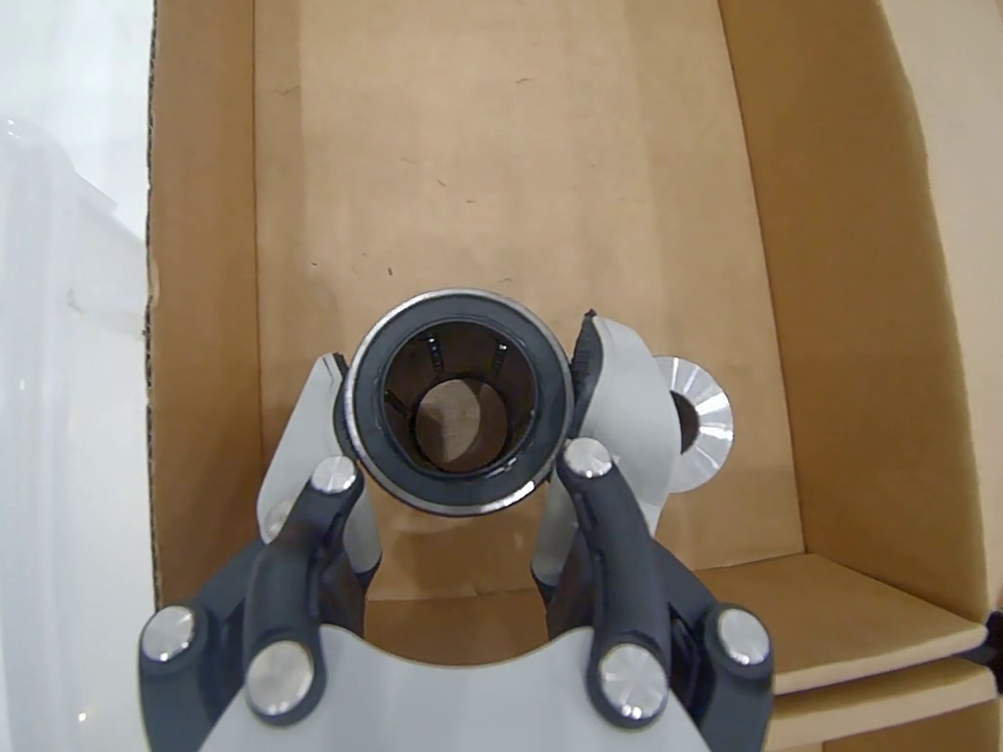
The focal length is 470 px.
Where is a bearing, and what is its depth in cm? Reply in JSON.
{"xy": [462, 316], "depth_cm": 11.1}
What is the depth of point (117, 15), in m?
0.19
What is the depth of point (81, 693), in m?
0.16
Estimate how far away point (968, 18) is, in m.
0.18
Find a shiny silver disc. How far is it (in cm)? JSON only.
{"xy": [702, 431], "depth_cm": 12.7}
